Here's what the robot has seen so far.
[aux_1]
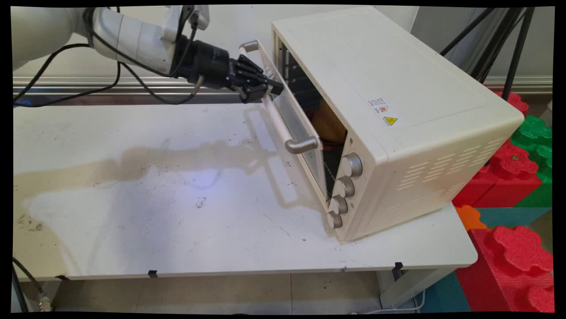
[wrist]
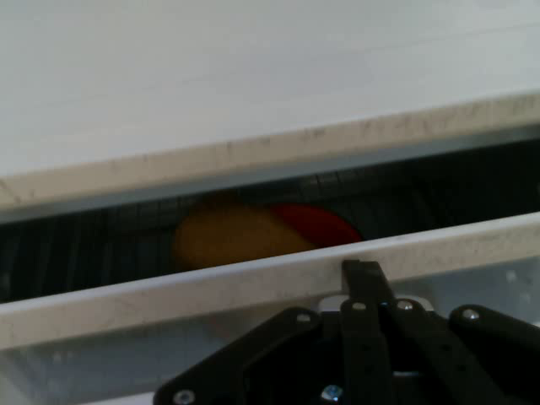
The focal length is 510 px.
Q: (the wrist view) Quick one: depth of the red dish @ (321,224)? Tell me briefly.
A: It's 46 centimetres away.
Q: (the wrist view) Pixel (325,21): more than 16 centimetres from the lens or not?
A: Yes
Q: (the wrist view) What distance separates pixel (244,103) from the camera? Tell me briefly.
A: Approximately 24 centimetres.
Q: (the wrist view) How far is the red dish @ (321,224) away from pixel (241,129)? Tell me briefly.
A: Roughly 24 centimetres in a straight line.
